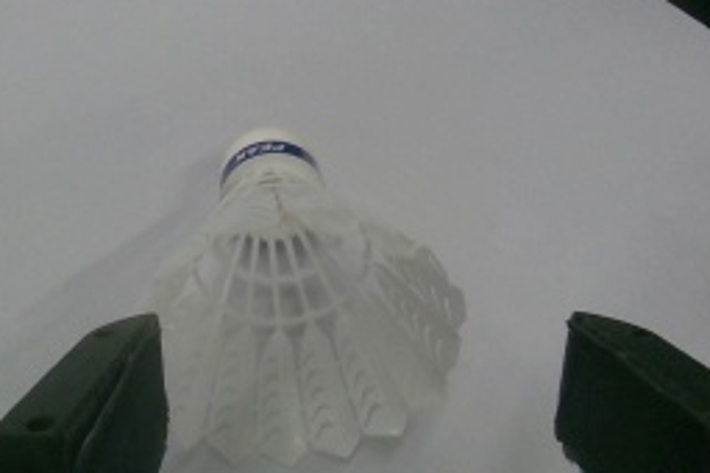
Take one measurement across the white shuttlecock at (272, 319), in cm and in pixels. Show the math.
Actual size ≈ 6.9 cm
Edges: (188, 247), (402, 429)
Size in the image = √((402 − 188)² + (429 − 247)²) = 281 px
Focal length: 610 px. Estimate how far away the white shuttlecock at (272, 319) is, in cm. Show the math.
Depth = focal length × actual size / size in the image = 610 × 6.9 / 281 = 15.0 cm
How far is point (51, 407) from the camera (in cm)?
7.0
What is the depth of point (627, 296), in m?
0.183
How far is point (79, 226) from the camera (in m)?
0.149
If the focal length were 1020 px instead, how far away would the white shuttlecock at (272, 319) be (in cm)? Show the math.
Depth = focal length × actual size / size in the image = 1020 × 6.9 / 281 = 25.0 cm
